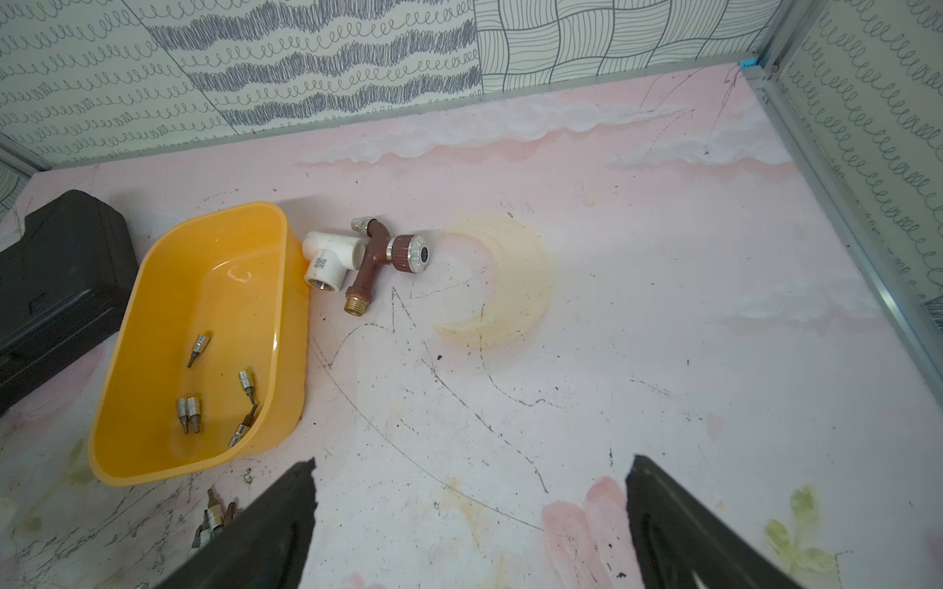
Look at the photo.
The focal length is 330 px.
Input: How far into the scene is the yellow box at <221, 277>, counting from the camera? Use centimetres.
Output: That's 40.2 centimetres.
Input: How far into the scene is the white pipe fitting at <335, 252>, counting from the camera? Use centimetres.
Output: That's 35.6 centimetres.
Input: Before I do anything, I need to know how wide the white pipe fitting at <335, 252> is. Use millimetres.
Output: 60 millimetres wide.
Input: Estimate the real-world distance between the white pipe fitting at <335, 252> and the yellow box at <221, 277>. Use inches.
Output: Approximately 6.6 inches.
